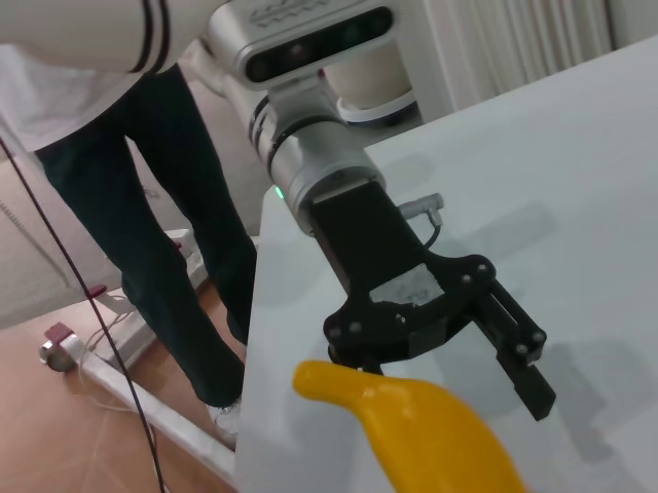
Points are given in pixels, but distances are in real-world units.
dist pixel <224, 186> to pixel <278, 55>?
1.019m
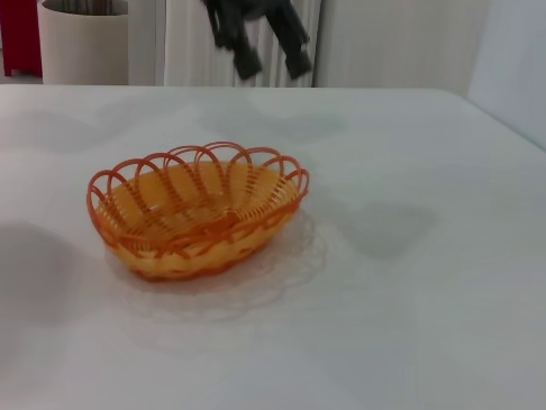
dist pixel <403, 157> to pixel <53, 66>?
2.075m
